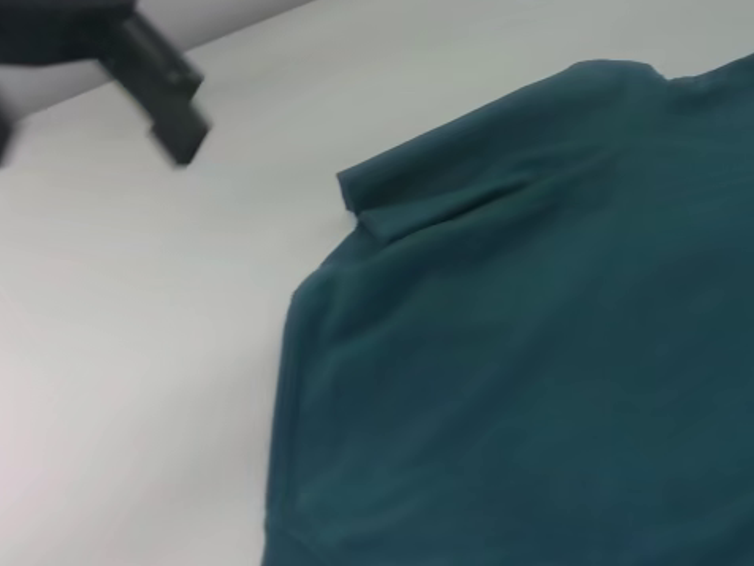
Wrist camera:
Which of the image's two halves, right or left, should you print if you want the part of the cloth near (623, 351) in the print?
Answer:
right
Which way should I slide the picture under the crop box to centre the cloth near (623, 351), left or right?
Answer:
left
